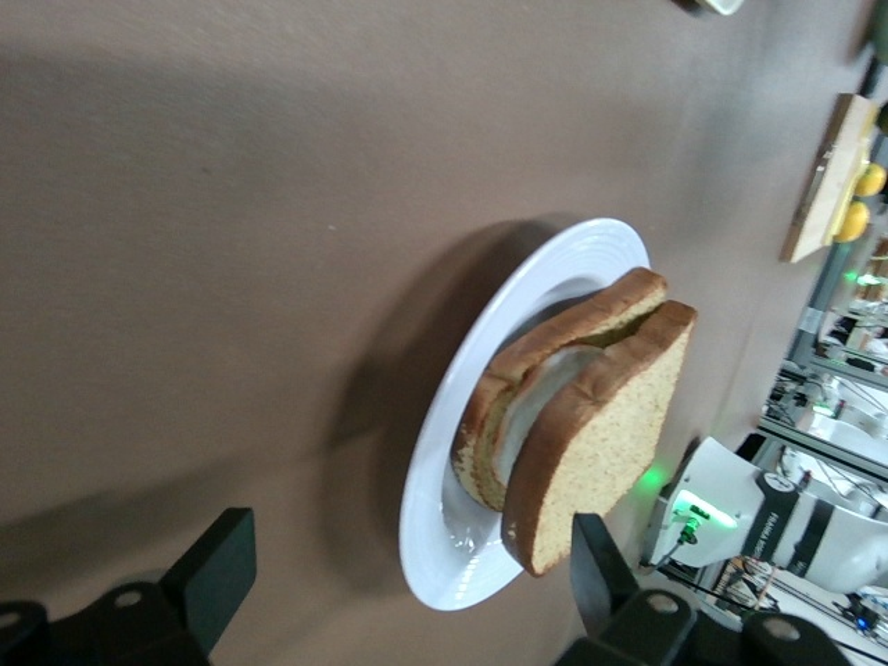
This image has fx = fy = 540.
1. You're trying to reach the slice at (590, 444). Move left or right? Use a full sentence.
Relative to my fingers, the slice at (590, 444) is on my right.
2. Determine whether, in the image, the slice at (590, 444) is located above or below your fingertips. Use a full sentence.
In the image, the slice at (590, 444) is above the fingertips.
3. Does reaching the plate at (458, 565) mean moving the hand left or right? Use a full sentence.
The plate at (458, 565) is positioned to the gripper's right.
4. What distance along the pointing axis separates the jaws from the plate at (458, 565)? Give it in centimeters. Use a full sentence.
Counting only the direction the gripper points, the plate at (458, 565) is ahead of the jaw tips by 11 centimeters.
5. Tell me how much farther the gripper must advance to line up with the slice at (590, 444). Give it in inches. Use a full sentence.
Ignoring sideways offset, the slice at (590, 444) is ahead of the fingertips along the approach axis by 3 inches.
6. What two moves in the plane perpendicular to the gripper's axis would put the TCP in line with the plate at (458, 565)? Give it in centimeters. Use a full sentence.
To line the gripper up with the plate at (458, 565) in its own frame, it should move 2 centimeters to the right and 6 centimeters down.
